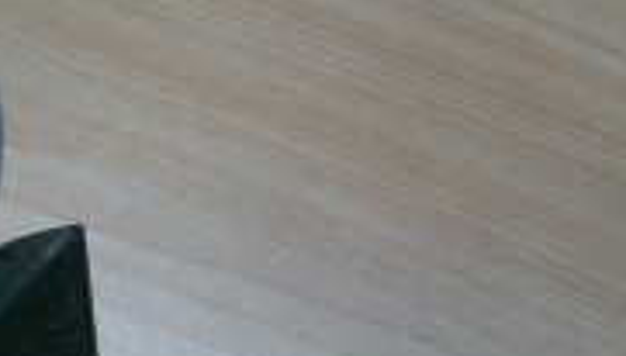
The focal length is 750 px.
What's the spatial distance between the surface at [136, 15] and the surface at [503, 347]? around 0.122 m
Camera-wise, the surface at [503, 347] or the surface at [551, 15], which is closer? the surface at [503, 347]
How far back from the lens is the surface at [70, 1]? around 0.199 m
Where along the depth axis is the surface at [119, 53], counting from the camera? around 0.189 m
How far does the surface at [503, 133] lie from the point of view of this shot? around 0.171 m
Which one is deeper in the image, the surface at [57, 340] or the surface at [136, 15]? the surface at [136, 15]
